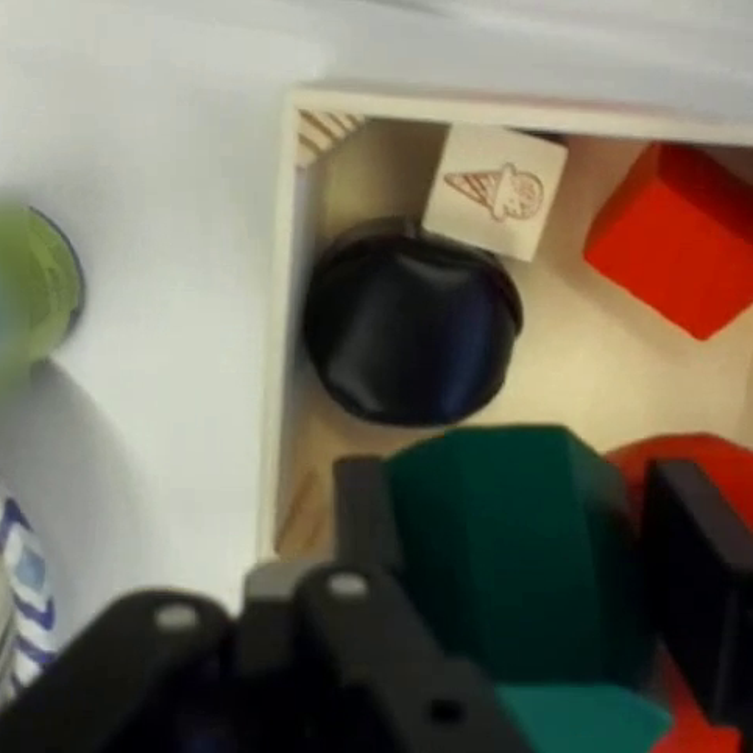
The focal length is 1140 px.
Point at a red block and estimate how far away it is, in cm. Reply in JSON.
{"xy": [686, 242], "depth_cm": 28.7}
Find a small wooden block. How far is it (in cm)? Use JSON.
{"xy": [499, 176], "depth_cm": 28.9}
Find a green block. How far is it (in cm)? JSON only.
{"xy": [505, 491], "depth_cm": 15.8}
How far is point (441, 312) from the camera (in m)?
0.286
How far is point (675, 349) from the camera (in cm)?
31.9
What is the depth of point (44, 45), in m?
0.317
